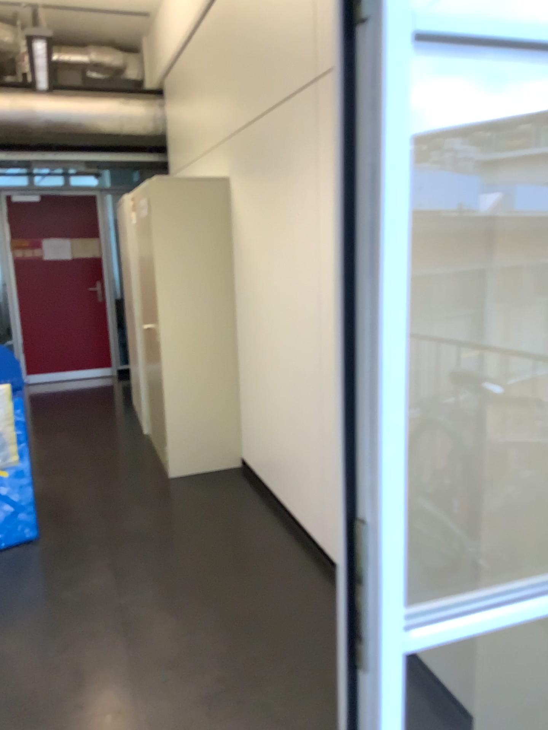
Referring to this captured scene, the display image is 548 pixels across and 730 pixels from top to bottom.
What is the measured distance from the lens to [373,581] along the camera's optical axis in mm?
799

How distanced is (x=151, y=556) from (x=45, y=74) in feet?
10.1

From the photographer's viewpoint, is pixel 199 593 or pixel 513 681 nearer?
pixel 513 681

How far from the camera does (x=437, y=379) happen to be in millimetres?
1848

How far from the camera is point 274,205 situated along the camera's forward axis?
3043mm

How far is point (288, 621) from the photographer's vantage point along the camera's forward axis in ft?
7.72

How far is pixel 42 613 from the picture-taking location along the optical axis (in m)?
2.47

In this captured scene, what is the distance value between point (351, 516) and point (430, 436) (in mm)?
1162

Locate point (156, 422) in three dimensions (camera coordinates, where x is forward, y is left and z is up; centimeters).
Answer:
(438, 85, -48)

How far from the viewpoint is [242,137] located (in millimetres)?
3477

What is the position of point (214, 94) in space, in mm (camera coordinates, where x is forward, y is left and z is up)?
(4039, 398, 1784)

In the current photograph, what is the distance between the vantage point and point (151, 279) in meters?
3.97

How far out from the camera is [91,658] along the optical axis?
2.18 metres

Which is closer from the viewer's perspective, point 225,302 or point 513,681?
point 513,681

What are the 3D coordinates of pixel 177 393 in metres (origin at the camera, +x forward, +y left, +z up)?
(3.84, 0.62, -0.24)

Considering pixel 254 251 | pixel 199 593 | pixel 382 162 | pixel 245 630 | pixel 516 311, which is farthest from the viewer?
pixel 254 251

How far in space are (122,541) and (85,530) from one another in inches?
10.4

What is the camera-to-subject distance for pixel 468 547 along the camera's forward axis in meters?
1.74

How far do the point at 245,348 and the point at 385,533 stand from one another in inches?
122

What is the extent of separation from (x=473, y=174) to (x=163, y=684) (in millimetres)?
1911

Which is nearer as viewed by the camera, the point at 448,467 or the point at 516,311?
the point at 516,311

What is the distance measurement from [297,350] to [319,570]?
1046mm

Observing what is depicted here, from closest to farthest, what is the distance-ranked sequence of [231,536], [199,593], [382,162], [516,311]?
1. [382,162]
2. [516,311]
3. [199,593]
4. [231,536]
